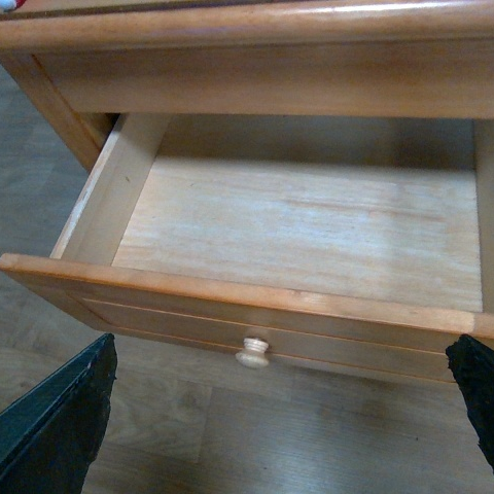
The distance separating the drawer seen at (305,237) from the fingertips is 11.2 in.
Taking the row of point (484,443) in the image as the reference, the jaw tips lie above it.
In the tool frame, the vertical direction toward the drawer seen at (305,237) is down.
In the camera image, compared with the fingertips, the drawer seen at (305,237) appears higher.
